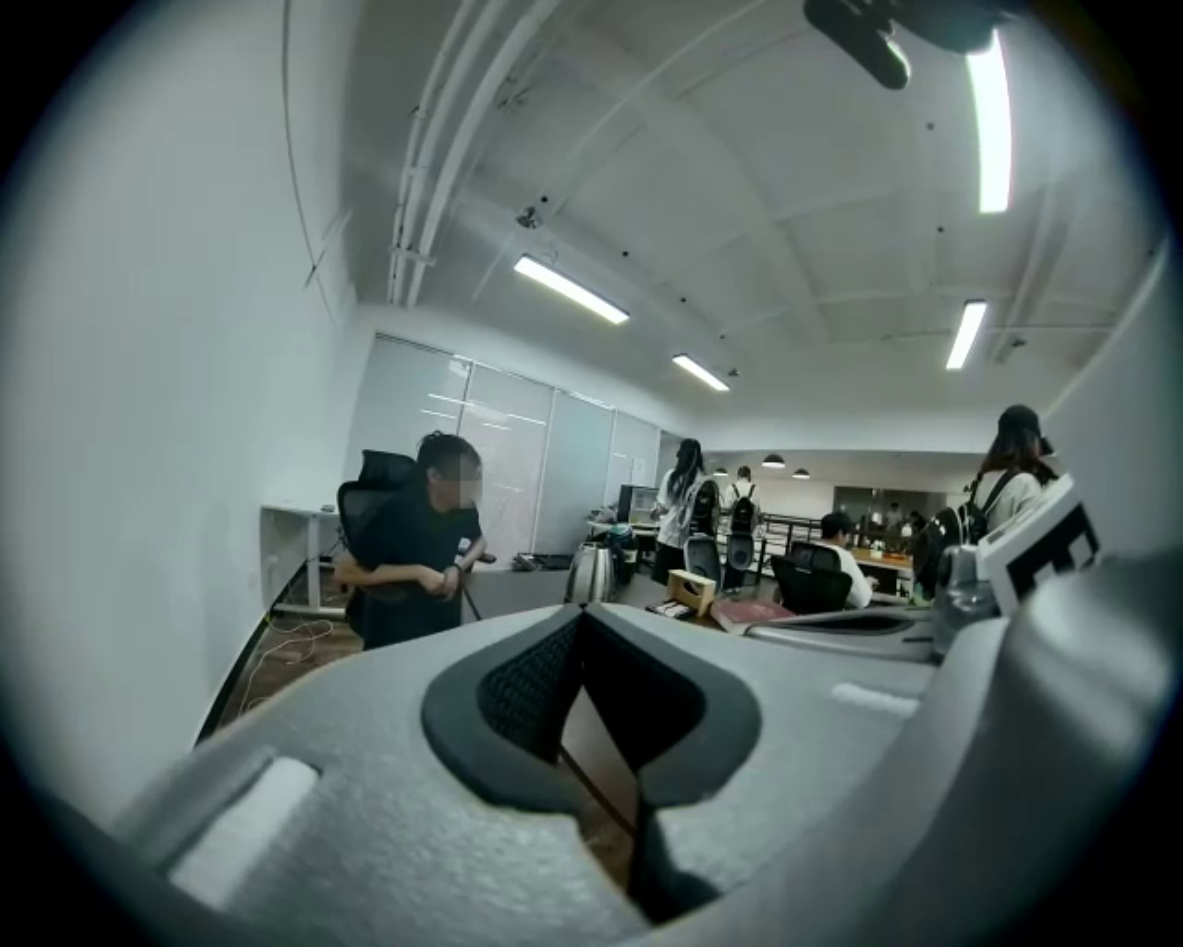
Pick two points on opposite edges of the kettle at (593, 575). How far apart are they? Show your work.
Real size ≈ 13.8 cm
Edge pixels: (569, 570), (612, 579)
Apparent size = √((612 - 569)² + (579 - 570)²) = 44 px
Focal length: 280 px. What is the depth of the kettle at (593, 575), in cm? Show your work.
Distance from the camera = focal length × real size / apparent size = 280 × 13.8 / 44 = 87.8 cm
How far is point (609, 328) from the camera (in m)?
3.99
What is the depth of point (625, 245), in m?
2.60
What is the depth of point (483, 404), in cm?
303.6
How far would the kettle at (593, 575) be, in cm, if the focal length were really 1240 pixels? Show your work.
Distance from the camera = focal length × real size / apparent size = 1240 × 13.8 / 44 = 388.9 cm
